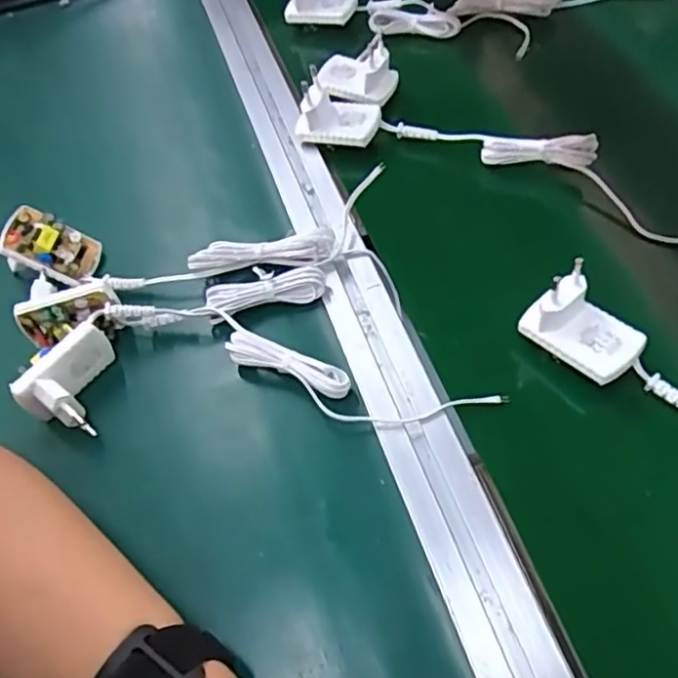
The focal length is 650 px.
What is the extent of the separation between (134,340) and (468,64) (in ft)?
1.169

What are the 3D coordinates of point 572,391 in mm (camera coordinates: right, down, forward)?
(136, 31, 384)

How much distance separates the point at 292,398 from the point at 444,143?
0.757 ft

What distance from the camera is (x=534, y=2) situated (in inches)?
22.25

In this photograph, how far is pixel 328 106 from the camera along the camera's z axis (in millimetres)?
483

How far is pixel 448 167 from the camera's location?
1.578 ft

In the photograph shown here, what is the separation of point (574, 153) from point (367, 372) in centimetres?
21.2

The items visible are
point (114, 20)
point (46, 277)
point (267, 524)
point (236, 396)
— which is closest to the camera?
point (267, 524)

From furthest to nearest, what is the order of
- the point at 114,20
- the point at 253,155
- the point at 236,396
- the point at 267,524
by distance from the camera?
the point at 114,20 > the point at 253,155 > the point at 236,396 > the point at 267,524

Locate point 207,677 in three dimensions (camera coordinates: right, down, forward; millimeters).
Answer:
(-51, 130, 248)

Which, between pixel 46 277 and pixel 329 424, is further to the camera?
pixel 46 277

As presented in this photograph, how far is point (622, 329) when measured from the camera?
36.3 cm

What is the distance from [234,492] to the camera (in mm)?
359

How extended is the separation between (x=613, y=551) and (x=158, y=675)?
0.867ft

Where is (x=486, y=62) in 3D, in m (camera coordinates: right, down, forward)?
(0.122, -0.230, 0.539)

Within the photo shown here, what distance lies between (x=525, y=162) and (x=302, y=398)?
0.237 metres

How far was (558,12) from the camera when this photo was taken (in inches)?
22.37

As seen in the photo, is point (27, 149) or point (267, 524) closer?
point (267, 524)

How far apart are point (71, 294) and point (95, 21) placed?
1.447 ft

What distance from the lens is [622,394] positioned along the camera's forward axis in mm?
368

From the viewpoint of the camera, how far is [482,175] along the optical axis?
1.561ft

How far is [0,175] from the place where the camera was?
2.924 ft

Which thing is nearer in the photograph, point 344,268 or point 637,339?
point 637,339
